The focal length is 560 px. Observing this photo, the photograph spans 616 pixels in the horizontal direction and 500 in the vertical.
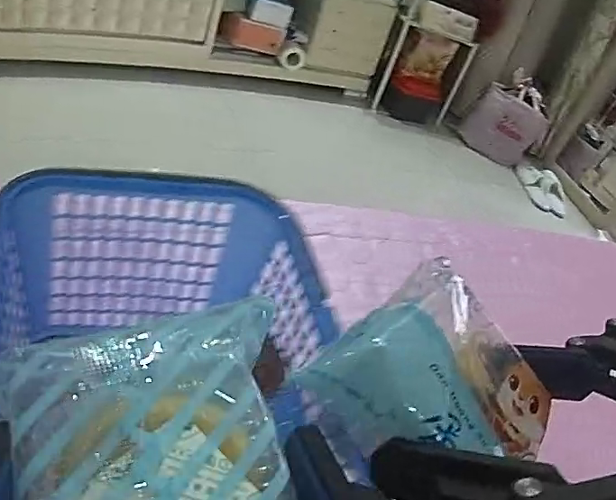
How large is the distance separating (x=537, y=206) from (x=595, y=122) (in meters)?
0.84

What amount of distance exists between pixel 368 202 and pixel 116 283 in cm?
115.3

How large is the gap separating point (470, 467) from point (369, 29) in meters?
1.75

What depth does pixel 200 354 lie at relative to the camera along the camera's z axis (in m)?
0.12

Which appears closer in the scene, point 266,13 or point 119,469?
point 119,469

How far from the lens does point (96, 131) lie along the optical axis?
126.7cm

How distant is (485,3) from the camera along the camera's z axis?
5.493 ft

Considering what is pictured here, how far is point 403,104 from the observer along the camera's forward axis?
6.090ft

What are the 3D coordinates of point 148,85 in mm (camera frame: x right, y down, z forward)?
(-441, -485, 1503)

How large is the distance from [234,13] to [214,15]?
0.291ft

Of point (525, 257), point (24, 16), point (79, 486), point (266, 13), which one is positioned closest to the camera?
point (79, 486)

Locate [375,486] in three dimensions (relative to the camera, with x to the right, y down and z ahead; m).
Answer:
(0.022, 0.064, 0.144)

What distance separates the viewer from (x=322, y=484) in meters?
0.10

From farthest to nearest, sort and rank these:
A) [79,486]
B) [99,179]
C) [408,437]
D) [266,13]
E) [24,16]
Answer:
1. [266,13]
2. [24,16]
3. [99,179]
4. [408,437]
5. [79,486]

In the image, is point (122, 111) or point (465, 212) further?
point (465, 212)

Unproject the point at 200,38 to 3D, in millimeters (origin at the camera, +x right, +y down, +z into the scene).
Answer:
(-287, -628, 1527)

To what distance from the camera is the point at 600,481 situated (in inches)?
4.46

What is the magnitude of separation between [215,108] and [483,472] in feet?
4.92

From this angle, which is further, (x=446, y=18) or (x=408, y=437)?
(x=446, y=18)

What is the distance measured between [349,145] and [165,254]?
52.93 inches

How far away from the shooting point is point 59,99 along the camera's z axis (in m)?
1.32

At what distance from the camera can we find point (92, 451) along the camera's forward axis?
92 mm

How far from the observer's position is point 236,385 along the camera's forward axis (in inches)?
4.57
